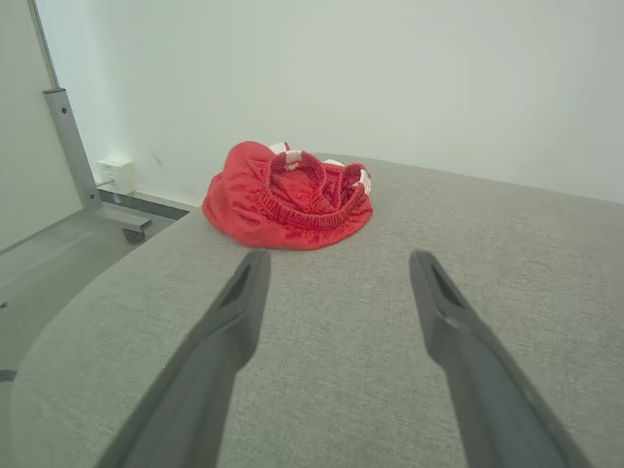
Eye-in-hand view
- the surface at column 346, row 204 camera depth (centimeters): 36.4
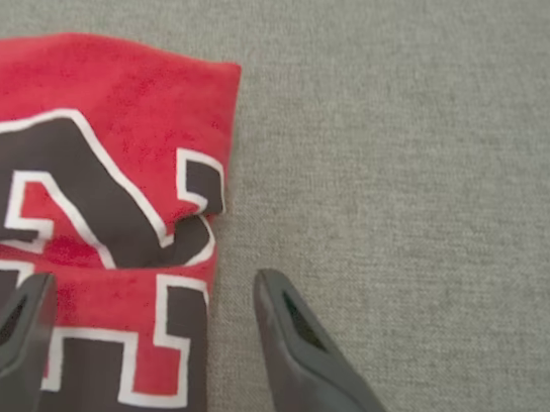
- the surface at column 236, row 403 camera depth (centimeters): 13.5
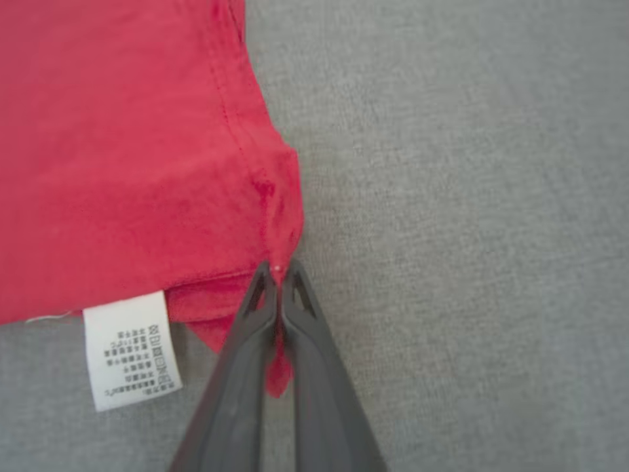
- the surface at column 27, row 366 camera depth (centimeters): 9.8
